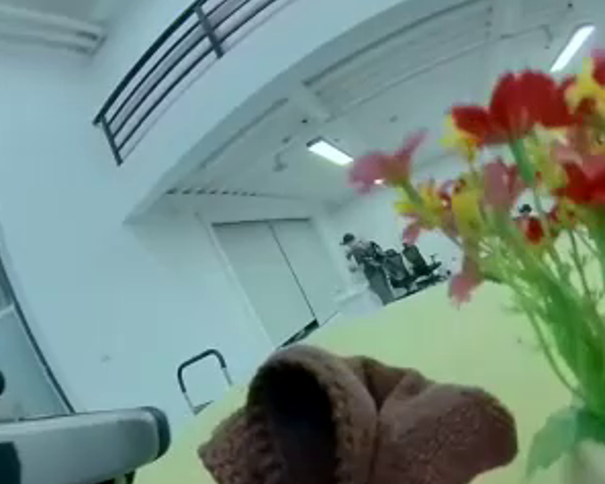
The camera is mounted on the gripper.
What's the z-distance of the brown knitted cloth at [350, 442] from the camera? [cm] about 6 cm
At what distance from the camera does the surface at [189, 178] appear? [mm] about 3669 mm
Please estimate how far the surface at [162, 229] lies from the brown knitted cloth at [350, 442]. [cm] about 376 cm
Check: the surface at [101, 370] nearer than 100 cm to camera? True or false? false
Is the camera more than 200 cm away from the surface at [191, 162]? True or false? true
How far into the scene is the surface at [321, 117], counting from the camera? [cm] about 335 cm
